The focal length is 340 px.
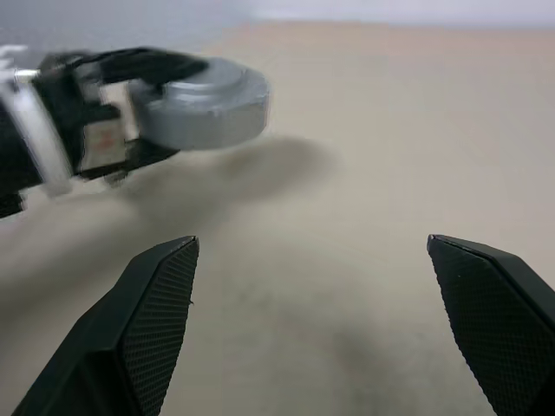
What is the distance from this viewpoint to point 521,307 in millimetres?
65

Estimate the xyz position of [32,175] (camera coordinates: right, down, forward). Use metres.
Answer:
(-0.119, -0.016, 0.169)

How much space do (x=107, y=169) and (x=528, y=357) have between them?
208 millimetres

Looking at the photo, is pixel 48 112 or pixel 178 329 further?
pixel 48 112

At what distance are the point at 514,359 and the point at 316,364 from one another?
10.1 centimetres

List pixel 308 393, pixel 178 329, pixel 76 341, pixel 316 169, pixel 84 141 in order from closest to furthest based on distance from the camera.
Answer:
pixel 76 341
pixel 178 329
pixel 308 393
pixel 84 141
pixel 316 169

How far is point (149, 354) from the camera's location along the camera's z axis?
0.067 meters

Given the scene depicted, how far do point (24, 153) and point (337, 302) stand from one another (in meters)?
0.169

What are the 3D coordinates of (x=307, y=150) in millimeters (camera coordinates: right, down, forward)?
(32, -51, 308)

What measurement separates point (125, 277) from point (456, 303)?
0.081m

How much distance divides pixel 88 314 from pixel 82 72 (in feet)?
0.488

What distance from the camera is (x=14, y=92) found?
15.3cm

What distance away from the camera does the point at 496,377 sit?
71 mm

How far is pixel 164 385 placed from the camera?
2.89 inches

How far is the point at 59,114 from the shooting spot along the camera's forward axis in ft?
0.542

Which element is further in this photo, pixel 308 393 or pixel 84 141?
pixel 84 141

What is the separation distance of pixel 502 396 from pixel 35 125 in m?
0.198

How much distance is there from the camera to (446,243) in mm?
94

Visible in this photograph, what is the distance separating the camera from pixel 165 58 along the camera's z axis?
0.194m

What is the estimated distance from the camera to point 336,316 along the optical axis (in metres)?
0.169

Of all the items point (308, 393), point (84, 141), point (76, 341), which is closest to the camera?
point (76, 341)

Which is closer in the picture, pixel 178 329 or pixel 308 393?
pixel 178 329

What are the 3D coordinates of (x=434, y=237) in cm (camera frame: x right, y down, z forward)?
(4.8, 0.9, 10.1)
